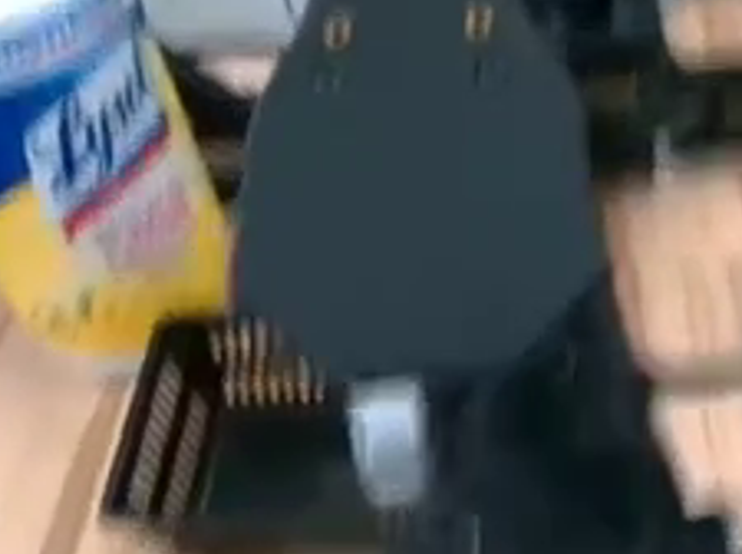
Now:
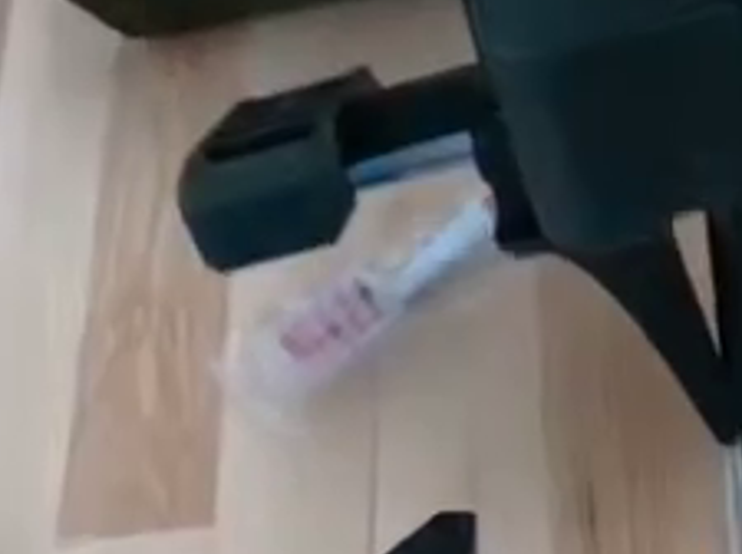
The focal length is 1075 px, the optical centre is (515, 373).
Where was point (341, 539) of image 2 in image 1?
out of view
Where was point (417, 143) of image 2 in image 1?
out of view
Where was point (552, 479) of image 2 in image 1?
out of view
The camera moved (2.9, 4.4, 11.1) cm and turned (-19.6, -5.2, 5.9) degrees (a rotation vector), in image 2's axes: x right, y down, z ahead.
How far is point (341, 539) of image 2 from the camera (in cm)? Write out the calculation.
In image 1: out of view, so can't triangulate
Estimated depth ≈ 26.4 cm
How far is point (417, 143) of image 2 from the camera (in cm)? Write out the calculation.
In image 1: out of view, so can't triangulate
Estimated depth ≈ 20.5 cm
